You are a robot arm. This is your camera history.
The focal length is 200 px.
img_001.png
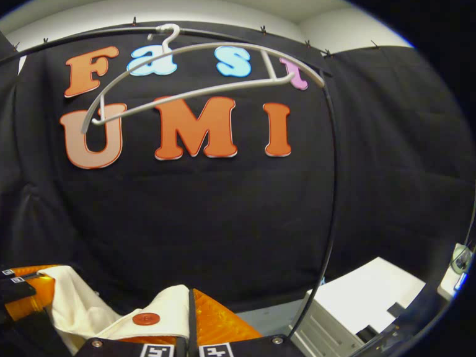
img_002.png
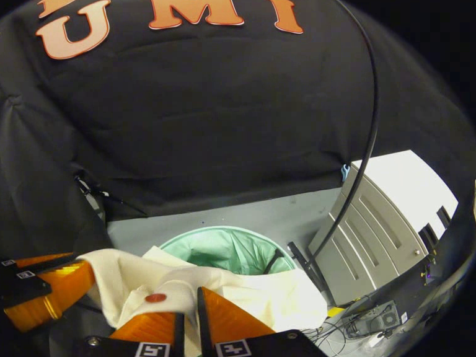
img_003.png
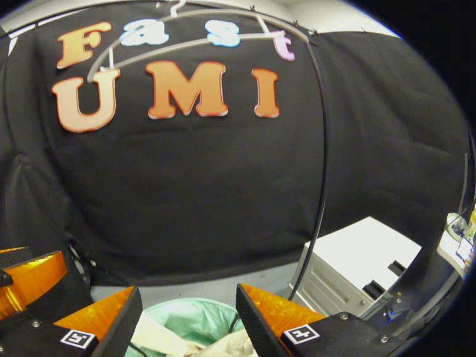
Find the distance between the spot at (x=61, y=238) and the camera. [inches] 24.3
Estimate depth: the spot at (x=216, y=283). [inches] 42.4
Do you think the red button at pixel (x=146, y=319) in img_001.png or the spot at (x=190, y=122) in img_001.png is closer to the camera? red button at pixel (x=146, y=319) in img_001.png
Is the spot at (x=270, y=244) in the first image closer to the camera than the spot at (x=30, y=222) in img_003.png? no
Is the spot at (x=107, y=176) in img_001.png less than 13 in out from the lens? no
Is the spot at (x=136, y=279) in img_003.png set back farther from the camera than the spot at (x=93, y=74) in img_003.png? yes
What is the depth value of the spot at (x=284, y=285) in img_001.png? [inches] 44.3
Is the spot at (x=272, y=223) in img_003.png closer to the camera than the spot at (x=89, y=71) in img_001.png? no
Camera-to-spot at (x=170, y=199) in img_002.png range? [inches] 38.5
